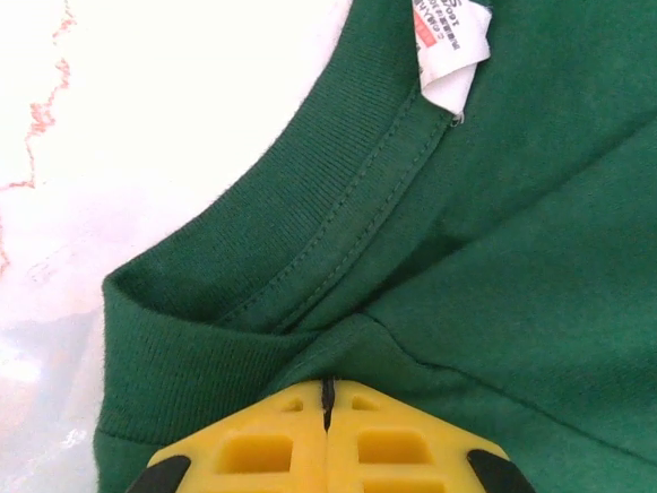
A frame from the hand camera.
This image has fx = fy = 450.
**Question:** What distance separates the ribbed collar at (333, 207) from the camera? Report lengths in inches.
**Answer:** 3.9 in.

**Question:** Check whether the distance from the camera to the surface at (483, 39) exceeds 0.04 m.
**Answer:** Yep.

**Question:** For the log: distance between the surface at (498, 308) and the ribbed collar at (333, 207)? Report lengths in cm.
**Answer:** 4.4 cm.

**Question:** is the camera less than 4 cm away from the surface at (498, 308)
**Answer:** Nope.

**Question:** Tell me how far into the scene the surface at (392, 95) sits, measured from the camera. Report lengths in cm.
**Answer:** 9.9 cm.

